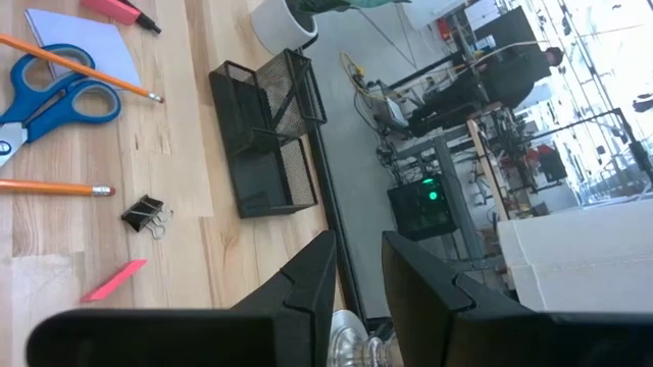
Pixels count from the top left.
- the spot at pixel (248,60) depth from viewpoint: 0.5 m.
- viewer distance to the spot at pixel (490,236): 3.1 m.
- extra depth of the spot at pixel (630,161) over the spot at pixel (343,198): 0.6 m.
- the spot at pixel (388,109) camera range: 3.3 m.
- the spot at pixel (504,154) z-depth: 3.2 m.
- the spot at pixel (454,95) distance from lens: 3.0 m.
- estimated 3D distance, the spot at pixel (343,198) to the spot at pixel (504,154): 1.9 m.
